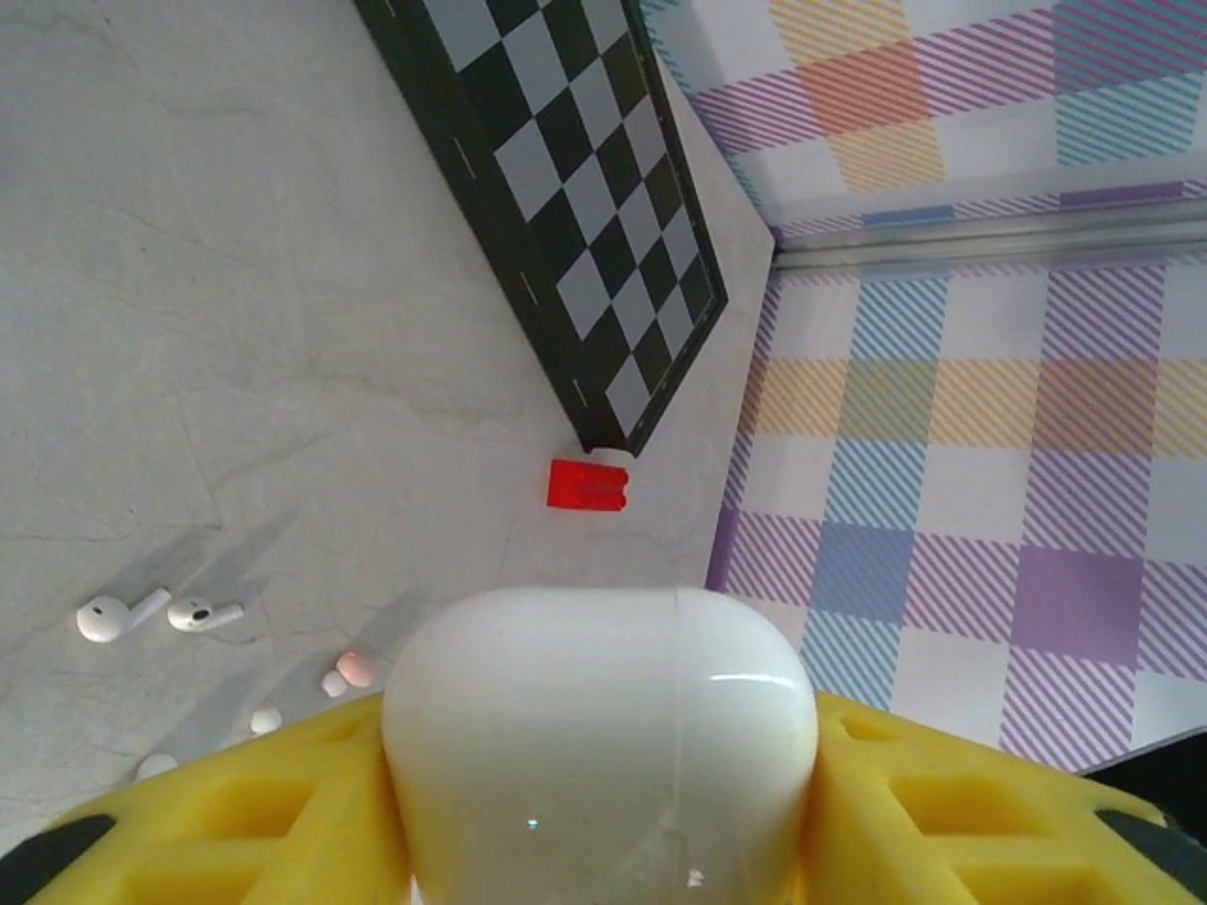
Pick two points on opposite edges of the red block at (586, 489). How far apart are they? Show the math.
Actual size ≈ 3.1 cm
Edge pixels: (585, 510), (589, 463)
Apparent size = √((589 − 585)² + (510 − 463)²) = 47 px
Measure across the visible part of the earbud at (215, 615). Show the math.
Actual size ≈ 3.0 cm
Edge pixels: (168, 615), (242, 615)
Apparent size = 242 − 168 = 74 px
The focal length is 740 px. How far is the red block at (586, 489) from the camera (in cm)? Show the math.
Distance = focal length × actual size / apparent size = 740 × 3.1 / 47 = 48.8 cm
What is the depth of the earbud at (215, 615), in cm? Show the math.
Distance = focal length × actual size / apparent size = 740 × 3.0 / 74 = 30.0 cm
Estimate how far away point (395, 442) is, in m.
0.38
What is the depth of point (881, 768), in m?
0.07
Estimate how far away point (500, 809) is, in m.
0.07
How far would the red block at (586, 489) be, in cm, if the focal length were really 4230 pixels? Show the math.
Distance = focal length × actual size / apparent size = 4230 × 3.1 / 47 = 279.0 cm
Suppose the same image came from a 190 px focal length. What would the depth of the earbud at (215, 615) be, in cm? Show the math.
Distance = focal length × actual size / apparent size = 190 × 3.0 / 74 = 7.7 cm
